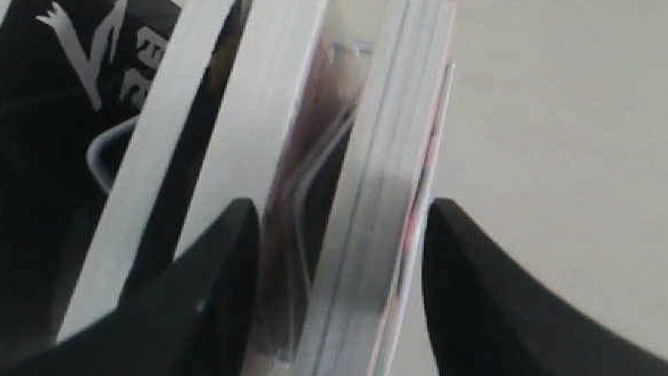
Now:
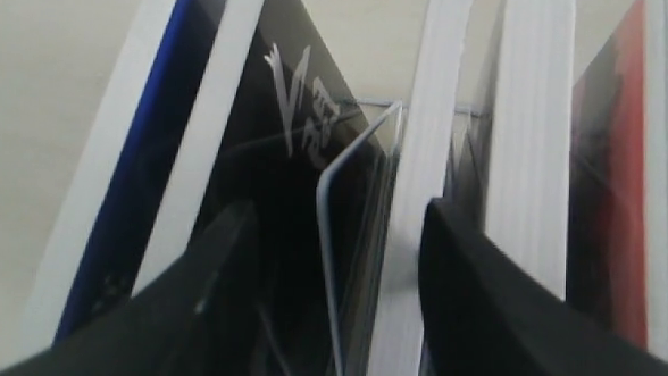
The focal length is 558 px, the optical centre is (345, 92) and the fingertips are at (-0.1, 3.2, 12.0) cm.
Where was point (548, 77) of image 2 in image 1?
[278, 76]
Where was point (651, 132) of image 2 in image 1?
[355, 143]
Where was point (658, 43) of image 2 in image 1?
[387, 49]
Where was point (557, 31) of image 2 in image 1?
[300, 26]
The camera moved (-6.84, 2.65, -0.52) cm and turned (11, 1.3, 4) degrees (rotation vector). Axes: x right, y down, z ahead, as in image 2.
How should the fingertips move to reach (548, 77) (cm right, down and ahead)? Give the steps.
Match in image 1: (278, 76)
Lens distortion: small
Without the rotation = (278, 76) rotated by (-11, -1.3, -4) degrees = (267, 189)
Parallax in x = 267 - 548 = -281 px
Pixels from centre = 267 - 345 = -78 px
Depth = (focal length · move right - pixels from centre · move ahead) / parallax = (558 · (-6.84) - (-78) · (-0.52)) / (-281) = (-3816.72 - 40.56) / (-281) = -3857.28 / (-281) = 13.7 cm
Right of the camera = (x - centre x) · depth / focal length = (548 - 345) · 13.7 / 558 = 5.0 cm
Down from the camera = (y - centre y) · depth / focal length = (77 - 92) · 13.7 / 558 = -0.4 cm
From the fingertips = (right, down, depth) - fingertips = (5.0, -0.4, 13.7) - (-0.1, 3.2, 12.0) = (5.1, -3.6, 1.7) cm
Would the fingertips close on that exact spot? no
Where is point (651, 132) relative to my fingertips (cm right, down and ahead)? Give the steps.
Match in image 1: (355, 143)
Lens distortion: small
Without the rotation = (355, 143) rotated by (-11, -1.3, -4) degrees = (350, 254)
Parallax in x = 350 - 651 = -301 px
Pixels from centre = 350 - 345 = 5 px
Depth = (focal length · move right - pixels from centre · move ahead) / parallax = (558 · (-6.84) - 5 · (-0.52)) / (-301) = (-3816.72 - (-2.6)) / (-301) = -3814.12 / (-301) = 12.7 cm
Right of the camera = (x - centre x) · depth / focal length = (651 - 345) · 12.7 / 558 = 7.0 cm
Down from the camera = (y - centre y) · depth / focal length = (132 - 92) · 12.7 / 558 = 0.9 cm
From the fingertips = (right, down, depth) - fingertips = (7.0, 0.9, 12.7) - (-0.1, 3.2, 12.0) = (7.1, -2.3, 0.7) cm
Would the fingertips close on that exact spot? no
